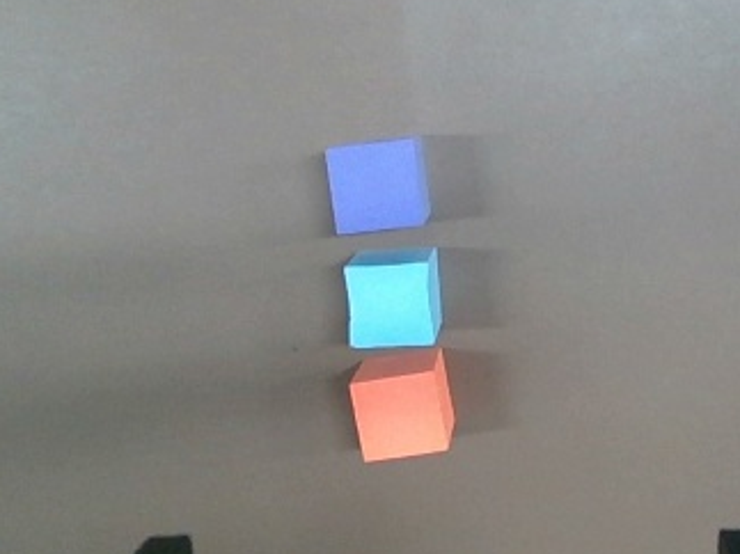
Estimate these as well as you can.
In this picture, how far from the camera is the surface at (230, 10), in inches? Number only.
26.2
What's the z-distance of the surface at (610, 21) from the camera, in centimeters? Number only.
61.7
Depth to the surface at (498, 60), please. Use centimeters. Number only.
63.8
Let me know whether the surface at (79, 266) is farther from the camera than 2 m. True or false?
False.
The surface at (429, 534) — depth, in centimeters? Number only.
73.2
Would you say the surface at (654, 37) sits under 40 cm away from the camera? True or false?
False.
